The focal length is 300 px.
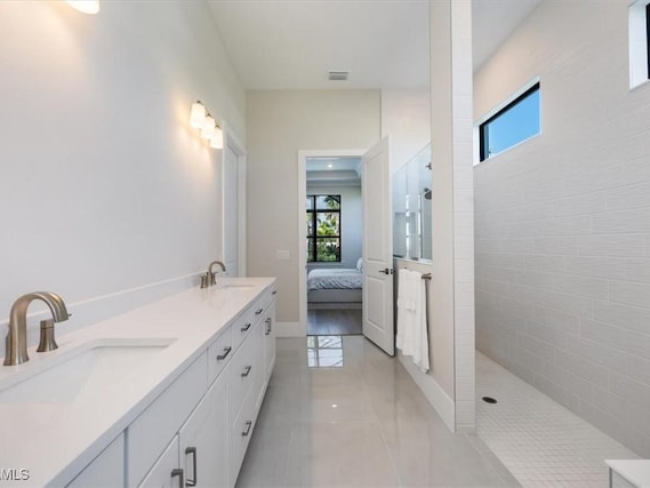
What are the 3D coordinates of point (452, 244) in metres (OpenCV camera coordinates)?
(0.80, 0.00, 1.92)

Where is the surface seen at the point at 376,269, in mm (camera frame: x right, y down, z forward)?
(577, 285, 3459)

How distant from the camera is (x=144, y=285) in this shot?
148 cm

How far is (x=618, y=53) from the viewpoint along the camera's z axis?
1.80 m

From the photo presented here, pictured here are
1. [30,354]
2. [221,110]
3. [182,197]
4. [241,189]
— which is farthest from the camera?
[241,189]

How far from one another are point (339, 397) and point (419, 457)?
29.6 inches

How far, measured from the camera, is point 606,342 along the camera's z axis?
187 centimetres

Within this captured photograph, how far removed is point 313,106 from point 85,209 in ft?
10.6

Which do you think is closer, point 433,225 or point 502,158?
point 433,225

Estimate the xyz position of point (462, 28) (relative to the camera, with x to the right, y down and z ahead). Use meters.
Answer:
(0.85, -1.35, 1.92)

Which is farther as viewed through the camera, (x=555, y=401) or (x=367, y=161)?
(x=367, y=161)

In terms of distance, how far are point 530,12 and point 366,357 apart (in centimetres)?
335

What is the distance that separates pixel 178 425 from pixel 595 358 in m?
2.36

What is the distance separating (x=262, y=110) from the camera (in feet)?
12.4

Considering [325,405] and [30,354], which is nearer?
[30,354]

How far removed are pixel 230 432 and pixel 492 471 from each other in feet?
4.38

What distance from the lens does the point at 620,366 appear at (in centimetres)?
177

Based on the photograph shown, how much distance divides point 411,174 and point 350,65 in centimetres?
144

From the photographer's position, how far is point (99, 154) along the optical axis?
1.18 meters

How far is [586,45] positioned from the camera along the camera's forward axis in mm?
2010

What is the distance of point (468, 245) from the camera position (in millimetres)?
1915

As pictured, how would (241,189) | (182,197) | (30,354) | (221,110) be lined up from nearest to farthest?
(30,354), (182,197), (221,110), (241,189)

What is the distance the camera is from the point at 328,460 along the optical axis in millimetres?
1619
